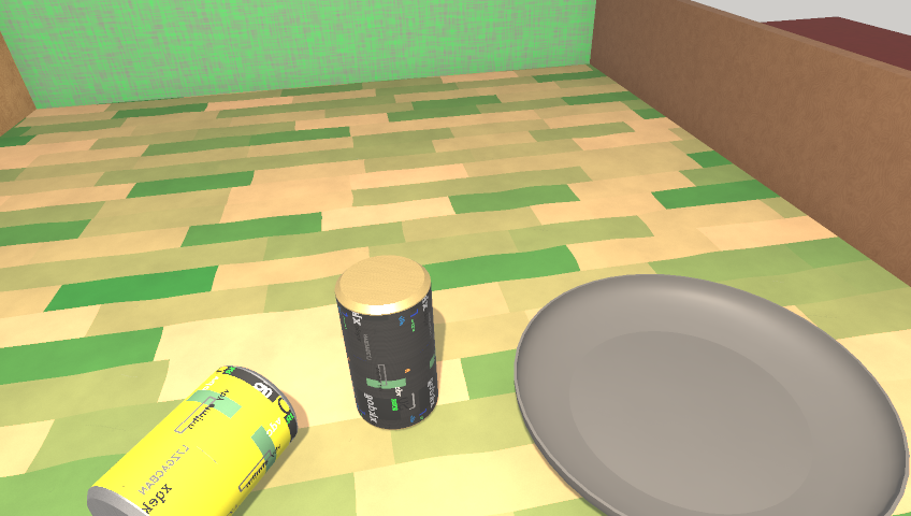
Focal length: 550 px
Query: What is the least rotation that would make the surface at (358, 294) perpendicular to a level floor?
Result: 90°
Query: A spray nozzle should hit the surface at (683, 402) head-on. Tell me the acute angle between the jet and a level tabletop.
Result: 90°
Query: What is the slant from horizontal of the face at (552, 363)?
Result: 21°
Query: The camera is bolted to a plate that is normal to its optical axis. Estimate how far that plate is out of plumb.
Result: 34°
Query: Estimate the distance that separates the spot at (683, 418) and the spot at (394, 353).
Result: 227 mm
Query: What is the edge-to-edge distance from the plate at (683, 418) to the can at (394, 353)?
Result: 60 mm
